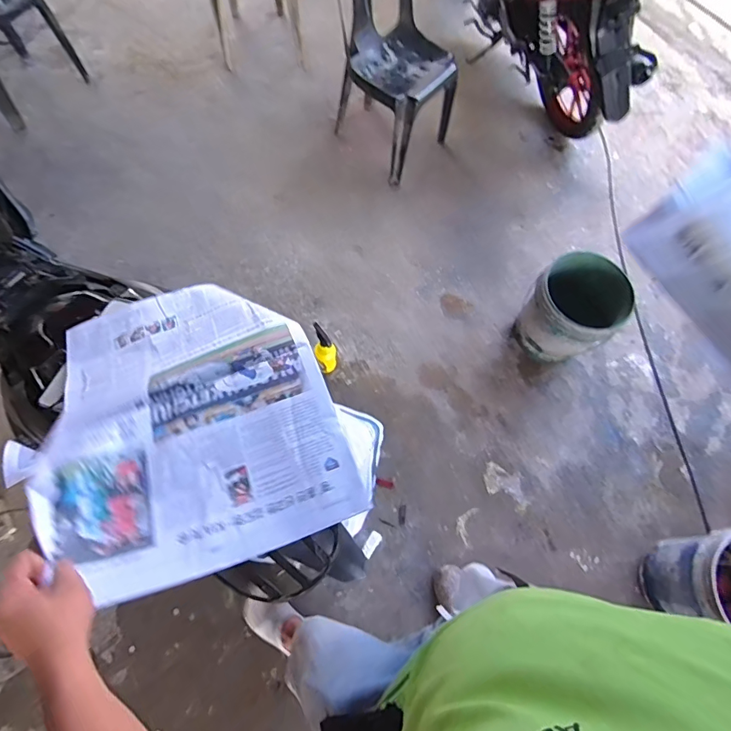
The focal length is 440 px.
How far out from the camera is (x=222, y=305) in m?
0.804

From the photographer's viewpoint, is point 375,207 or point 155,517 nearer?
point 155,517

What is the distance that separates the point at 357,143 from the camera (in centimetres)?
218.4

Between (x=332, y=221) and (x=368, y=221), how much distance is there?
0.520 feet

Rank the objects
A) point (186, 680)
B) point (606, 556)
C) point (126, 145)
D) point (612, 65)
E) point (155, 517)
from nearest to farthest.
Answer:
point (155, 517)
point (186, 680)
point (606, 556)
point (612, 65)
point (126, 145)

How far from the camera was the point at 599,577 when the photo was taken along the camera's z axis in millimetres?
1438

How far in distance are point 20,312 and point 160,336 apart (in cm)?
34.6

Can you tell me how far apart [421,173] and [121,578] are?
6.736 ft

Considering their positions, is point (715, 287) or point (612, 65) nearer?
point (715, 287)

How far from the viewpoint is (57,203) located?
1.919 meters

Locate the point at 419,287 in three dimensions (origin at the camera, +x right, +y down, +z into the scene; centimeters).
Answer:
(22.7, -32.7, 183.5)

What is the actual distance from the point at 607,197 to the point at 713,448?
4.248ft

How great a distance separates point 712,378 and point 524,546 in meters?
1.067

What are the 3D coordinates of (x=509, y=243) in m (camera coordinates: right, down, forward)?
(0.648, -0.549, 1.963)

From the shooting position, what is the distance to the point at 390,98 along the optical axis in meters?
1.745

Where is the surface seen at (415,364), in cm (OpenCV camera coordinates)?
(19.3, -0.5, 167.5)

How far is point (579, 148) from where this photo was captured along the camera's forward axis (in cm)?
237.7

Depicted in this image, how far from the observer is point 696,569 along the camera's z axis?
1.194 m

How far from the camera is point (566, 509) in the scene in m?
1.521

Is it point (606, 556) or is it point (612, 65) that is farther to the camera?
point (612, 65)

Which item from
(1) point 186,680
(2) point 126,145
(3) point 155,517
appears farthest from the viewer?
(2) point 126,145

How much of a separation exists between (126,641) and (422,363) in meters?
1.300

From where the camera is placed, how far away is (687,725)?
0.735 ft
